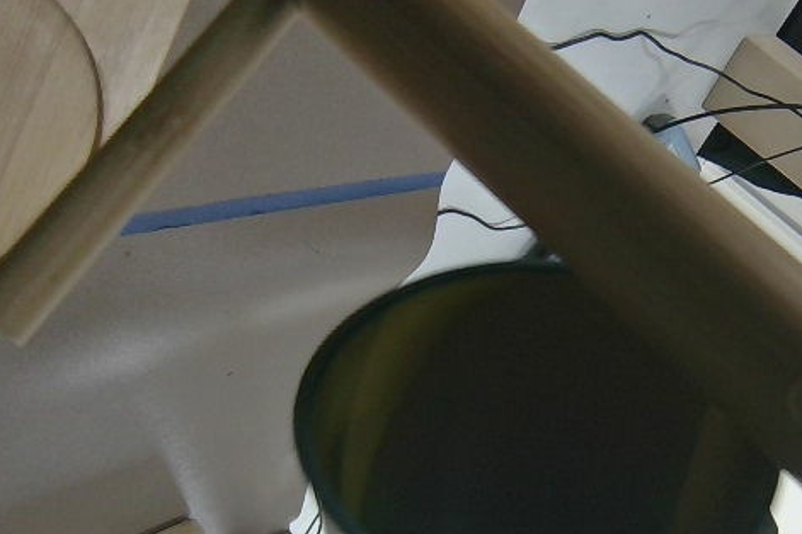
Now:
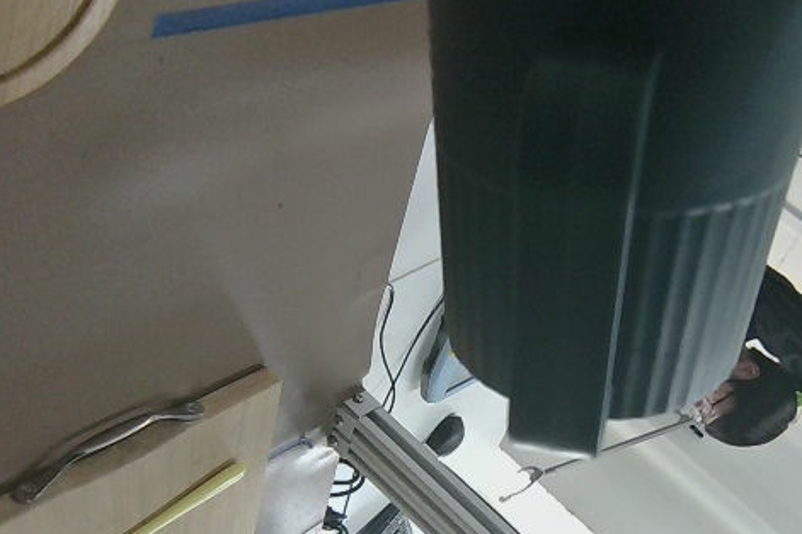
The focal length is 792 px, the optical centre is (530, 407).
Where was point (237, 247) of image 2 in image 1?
[178, 413]
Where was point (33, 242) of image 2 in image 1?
out of view
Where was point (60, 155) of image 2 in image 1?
[6, 340]
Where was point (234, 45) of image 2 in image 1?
[205, 240]
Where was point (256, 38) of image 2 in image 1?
[229, 233]
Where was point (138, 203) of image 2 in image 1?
[81, 379]
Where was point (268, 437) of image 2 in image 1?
out of view
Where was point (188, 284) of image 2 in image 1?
[120, 449]
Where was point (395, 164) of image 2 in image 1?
hidden
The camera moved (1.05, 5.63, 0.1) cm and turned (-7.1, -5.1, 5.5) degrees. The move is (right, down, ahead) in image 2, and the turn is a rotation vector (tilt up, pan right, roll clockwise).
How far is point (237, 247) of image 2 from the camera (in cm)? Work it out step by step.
Match in image 1: (178, 413)
Lens distortion: small
Without the rotation = (178, 413) rotated by (7.1, 5.1, -5.5) degrees = (256, 346)
Parallax in y = 346 - 247 = 99 px
Pixels from centre = 346 - 407 = -61 px
Depth = (focal length * move down - pixels from centre * move ahead) / parallax = (792 * 5.63 - (-61) * 0.1) / 99 = (4458.96 - (-6.1)) / 99 = 4465.06 / 99 = 45.1 cm
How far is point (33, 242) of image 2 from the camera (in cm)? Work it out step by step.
Match in image 1: out of view, so can't triangulate
Depth by eye ≈ 34.3 cm
